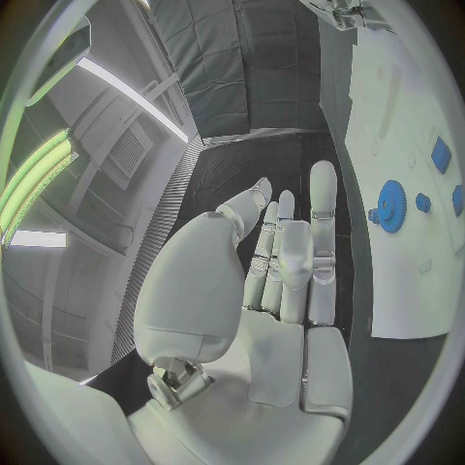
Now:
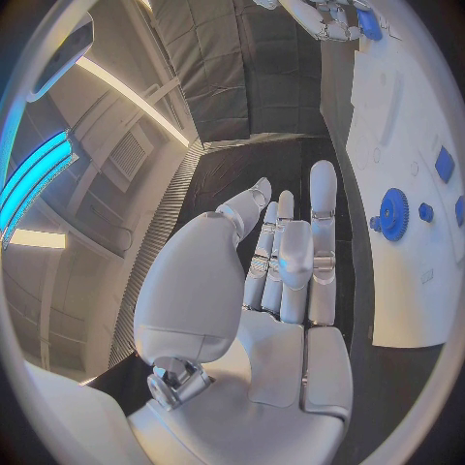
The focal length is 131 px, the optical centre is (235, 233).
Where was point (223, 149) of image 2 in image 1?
[223, 144]
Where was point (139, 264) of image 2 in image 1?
[141, 261]
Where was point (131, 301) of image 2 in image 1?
[132, 298]
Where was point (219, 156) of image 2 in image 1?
[219, 151]
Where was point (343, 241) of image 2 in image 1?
[343, 236]
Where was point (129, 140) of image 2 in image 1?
[128, 138]
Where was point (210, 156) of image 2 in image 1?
[210, 151]
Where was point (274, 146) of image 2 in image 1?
[274, 141]
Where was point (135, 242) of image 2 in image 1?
[135, 239]
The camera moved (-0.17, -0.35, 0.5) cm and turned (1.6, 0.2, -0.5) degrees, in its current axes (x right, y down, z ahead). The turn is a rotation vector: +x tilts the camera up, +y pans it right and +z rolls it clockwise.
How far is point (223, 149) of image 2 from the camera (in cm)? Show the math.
Same point in image 1: (223, 144)
Lens distortion: too large to triangulate
Depth ≈ 128.4 cm
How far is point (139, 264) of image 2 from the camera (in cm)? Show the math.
Same point in image 1: (141, 261)
Lens distortion: too large to triangulate
Depth ≈ 115.4 cm
